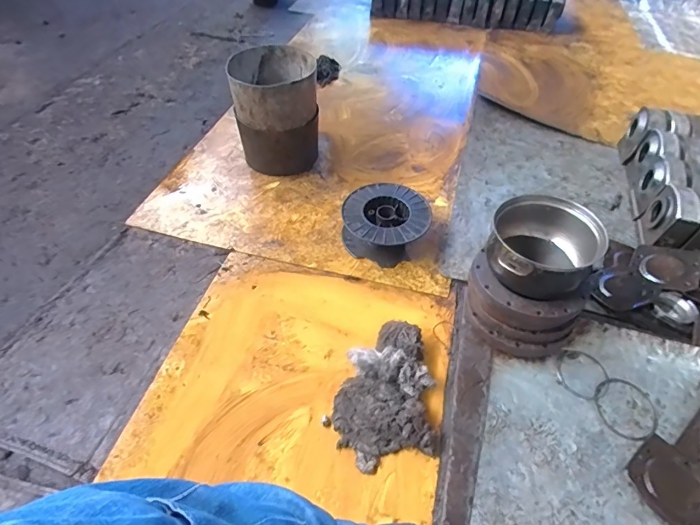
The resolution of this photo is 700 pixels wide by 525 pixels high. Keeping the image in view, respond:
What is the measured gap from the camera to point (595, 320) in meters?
0.997

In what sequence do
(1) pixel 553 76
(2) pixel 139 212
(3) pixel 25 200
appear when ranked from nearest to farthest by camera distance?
(2) pixel 139 212 < (3) pixel 25 200 < (1) pixel 553 76

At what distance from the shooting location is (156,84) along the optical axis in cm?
208.3

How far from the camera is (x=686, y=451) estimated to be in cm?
82.7

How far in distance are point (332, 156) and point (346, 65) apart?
65.1 cm

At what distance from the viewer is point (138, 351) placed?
106.6cm

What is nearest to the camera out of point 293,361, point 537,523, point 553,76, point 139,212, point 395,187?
point 537,523

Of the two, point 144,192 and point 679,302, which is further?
point 144,192

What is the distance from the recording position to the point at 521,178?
138.8cm

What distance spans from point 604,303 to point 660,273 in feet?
0.568

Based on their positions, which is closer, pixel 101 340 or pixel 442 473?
pixel 442 473

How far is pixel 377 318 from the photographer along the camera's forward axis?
1.059 m

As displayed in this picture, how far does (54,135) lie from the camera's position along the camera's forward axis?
203.6cm

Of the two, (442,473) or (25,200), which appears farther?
(25,200)

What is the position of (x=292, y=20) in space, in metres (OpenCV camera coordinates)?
(-0.327, -1.368, 2.366)

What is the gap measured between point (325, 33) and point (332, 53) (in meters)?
0.264

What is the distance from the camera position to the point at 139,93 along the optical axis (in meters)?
2.052

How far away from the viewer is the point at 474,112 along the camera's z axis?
1581 millimetres

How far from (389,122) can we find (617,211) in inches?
32.97

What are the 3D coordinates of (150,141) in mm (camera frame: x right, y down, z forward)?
(-829, -503, 1741)

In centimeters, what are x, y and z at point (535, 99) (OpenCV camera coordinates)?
(76.4, -67.2, 172.4)

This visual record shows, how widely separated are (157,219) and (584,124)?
1.597 metres

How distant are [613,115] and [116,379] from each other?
6.407 feet
